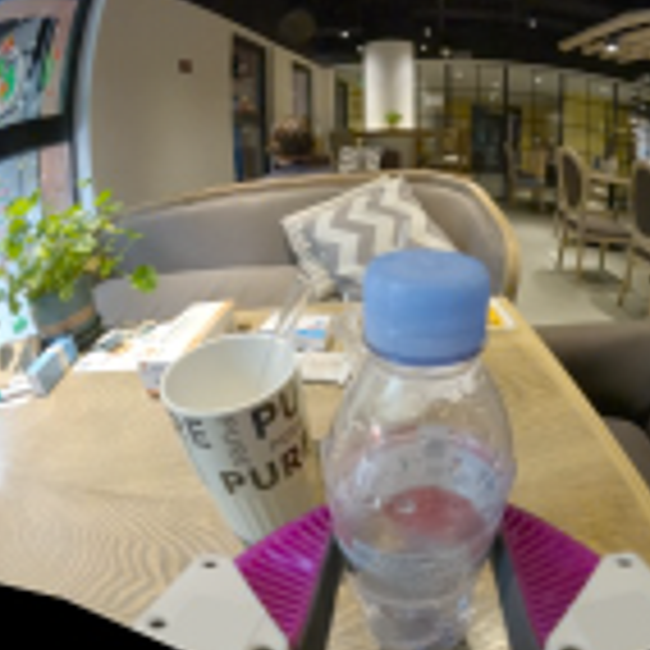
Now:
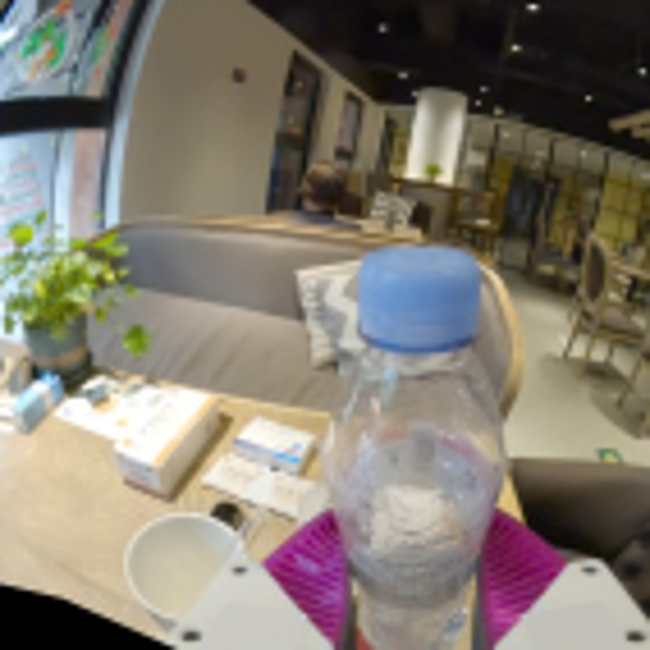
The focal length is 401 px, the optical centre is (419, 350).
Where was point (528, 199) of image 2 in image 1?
[493, 132]
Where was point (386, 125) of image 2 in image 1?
[337, 86]
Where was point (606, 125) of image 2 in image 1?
[556, 48]
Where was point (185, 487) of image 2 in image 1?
hidden
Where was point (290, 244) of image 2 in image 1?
[271, 196]
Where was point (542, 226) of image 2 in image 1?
[511, 154]
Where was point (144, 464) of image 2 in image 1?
[169, 363]
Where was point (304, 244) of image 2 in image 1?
[285, 193]
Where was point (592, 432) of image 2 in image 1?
hidden
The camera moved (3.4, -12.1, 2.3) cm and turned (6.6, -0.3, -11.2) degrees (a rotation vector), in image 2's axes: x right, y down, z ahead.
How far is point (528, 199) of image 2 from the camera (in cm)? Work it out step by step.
Same point in image 1: (493, 132)
Lens distortion: too large to triangulate
Depth ≈ 561.7 cm
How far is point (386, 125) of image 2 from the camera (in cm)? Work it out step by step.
Same point in image 1: (337, 86)
Lens distortion: too large to triangulate
Depth ≈ 553.5 cm
